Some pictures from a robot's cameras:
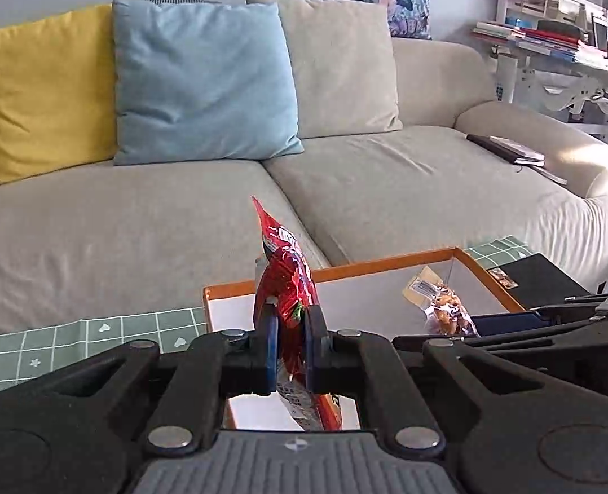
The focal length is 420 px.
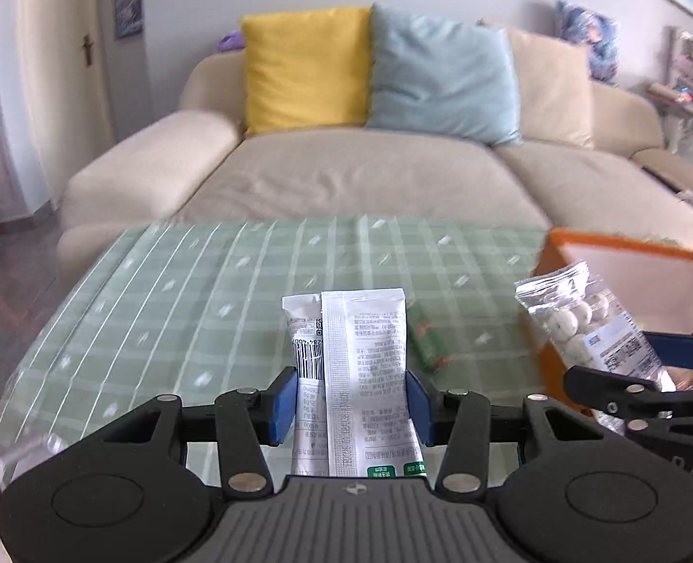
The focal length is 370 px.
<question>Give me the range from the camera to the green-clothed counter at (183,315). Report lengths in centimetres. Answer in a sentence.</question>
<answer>The green-clothed counter at (183,315) sits 39.1 centimeters from the camera.</answer>
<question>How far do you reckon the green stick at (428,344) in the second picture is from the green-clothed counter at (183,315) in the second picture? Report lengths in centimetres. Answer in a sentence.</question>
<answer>The straight-line distance between the green stick at (428,344) in the second picture and the green-clothed counter at (183,315) in the second picture is 27.3 centimeters.</answer>
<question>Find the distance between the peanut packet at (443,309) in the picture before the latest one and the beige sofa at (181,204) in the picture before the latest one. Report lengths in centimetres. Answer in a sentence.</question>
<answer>The beige sofa at (181,204) in the picture before the latest one lies at a distance from the peanut packet at (443,309) in the picture before the latest one of about 62.0 centimeters.</answer>
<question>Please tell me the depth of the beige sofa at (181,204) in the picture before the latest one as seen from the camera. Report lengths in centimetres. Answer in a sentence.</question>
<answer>The depth at the beige sofa at (181,204) in the picture before the latest one is 73.3 centimeters.</answer>
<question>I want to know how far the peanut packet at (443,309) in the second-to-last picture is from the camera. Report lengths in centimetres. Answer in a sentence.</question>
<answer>The peanut packet at (443,309) in the second-to-last picture lies at roughly 19.6 centimeters from the camera.</answer>
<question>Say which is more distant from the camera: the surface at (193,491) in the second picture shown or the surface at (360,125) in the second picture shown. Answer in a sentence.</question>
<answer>Of the surface at (193,491) in the second picture shown and the surface at (360,125) in the second picture shown, the more remote from the camera is the surface at (360,125) in the second picture shown.</answer>
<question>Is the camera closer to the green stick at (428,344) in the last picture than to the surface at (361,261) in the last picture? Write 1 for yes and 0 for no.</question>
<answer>1</answer>
